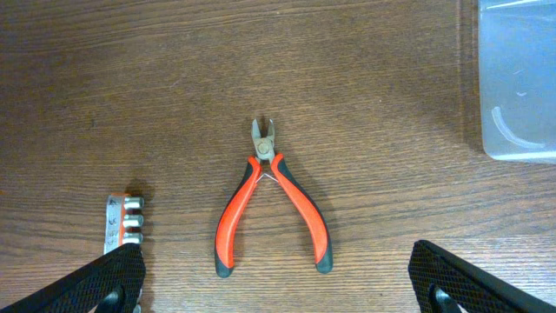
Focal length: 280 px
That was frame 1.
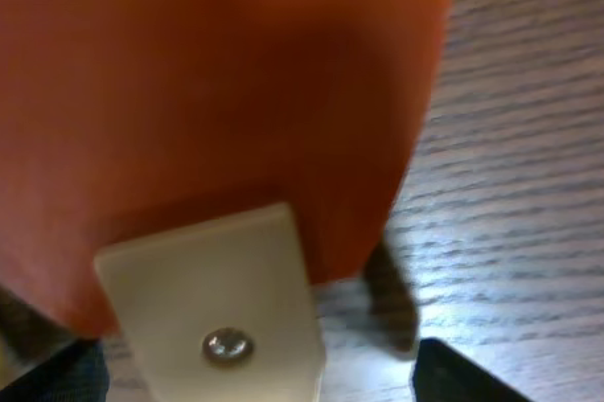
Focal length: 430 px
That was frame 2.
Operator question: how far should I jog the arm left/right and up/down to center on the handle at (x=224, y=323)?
left 0.5 cm / up 2.3 cm
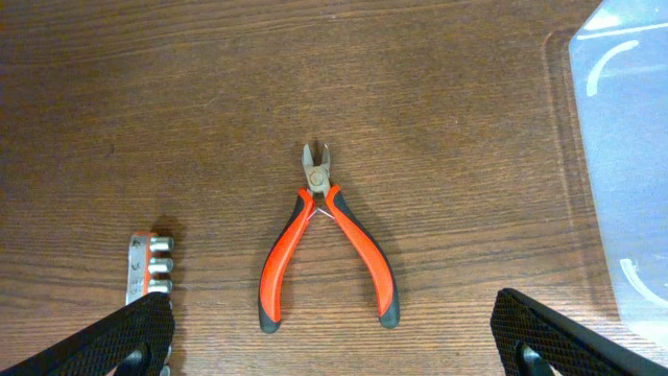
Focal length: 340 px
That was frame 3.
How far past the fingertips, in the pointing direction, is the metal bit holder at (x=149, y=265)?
about 8.5 cm
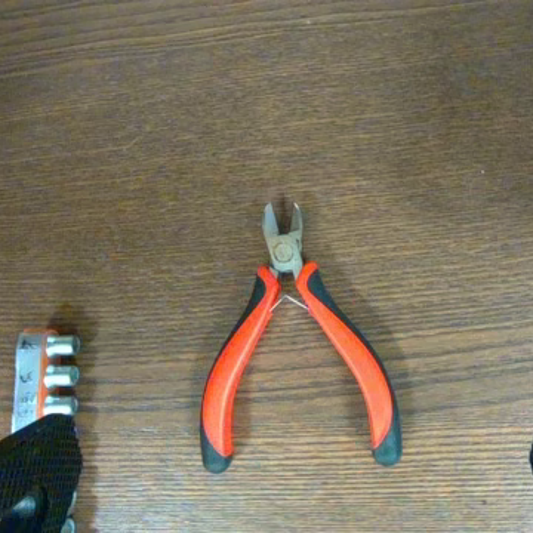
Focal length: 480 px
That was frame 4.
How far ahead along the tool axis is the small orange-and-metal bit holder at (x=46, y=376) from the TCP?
about 8.5 cm
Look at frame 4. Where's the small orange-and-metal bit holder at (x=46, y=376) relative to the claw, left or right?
left
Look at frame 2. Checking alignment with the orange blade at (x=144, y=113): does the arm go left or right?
left
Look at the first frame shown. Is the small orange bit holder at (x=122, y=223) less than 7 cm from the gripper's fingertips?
no
